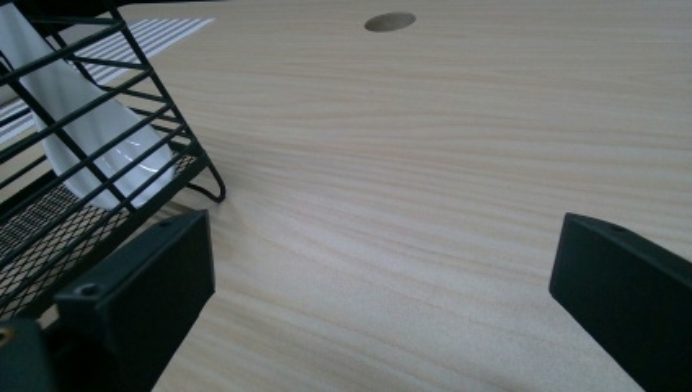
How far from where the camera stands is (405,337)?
126 millimetres

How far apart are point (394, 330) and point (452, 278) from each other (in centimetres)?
3.1

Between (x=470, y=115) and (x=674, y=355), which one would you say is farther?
(x=470, y=115)

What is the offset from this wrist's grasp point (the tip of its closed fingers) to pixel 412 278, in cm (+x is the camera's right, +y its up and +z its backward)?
(1.8, -2.7, -3.0)

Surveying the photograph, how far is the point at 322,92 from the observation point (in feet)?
0.869

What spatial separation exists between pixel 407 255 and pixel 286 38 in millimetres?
292

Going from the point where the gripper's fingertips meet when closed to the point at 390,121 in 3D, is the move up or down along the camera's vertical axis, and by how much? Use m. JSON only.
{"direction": "up", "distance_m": 0.053}

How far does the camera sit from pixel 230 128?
25.2 centimetres

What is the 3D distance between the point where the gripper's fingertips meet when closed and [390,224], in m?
0.053

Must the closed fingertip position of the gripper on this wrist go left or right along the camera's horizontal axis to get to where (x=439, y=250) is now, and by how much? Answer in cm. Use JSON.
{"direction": "right", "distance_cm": 3.1}

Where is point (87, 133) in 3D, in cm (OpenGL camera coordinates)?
(-11.7, 2.8, -16.0)

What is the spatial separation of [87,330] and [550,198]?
0.550 feet

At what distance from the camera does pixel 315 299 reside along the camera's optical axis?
0.143m

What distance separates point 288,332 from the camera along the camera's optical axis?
13.5cm

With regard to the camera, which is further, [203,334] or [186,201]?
[186,201]

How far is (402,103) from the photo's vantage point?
23.3cm

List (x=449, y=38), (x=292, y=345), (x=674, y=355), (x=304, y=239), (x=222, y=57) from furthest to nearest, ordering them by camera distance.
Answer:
1. (x=222, y=57)
2. (x=449, y=38)
3. (x=304, y=239)
4. (x=292, y=345)
5. (x=674, y=355)

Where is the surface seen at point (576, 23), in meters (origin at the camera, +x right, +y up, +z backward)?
(0.176, 0.131, -0.268)

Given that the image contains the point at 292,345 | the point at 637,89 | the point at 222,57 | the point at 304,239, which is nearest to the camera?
the point at 292,345

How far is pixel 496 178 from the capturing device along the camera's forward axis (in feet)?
0.562

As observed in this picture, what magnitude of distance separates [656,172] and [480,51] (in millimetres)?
151

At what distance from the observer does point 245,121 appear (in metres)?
0.255

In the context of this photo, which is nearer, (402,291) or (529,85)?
(402,291)

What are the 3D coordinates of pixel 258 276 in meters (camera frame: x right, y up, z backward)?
(-0.038, -0.036, -0.156)

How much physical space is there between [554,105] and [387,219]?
0.124 meters

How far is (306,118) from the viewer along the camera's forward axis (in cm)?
24.3
